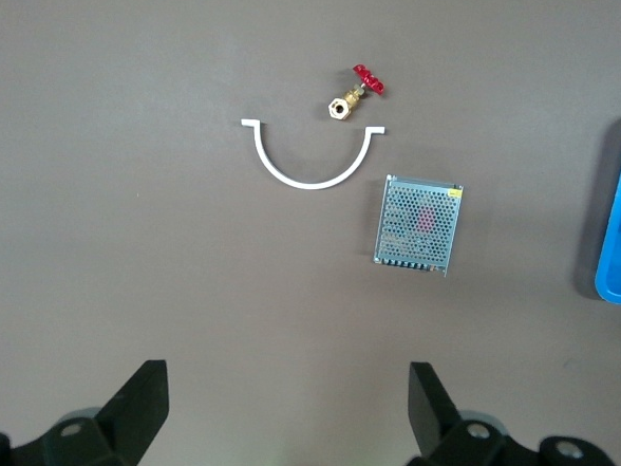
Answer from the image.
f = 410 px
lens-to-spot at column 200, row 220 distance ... 61.8 cm
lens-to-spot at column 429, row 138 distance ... 57.4 cm
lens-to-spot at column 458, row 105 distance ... 56.3 cm
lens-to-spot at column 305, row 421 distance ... 67.1 cm
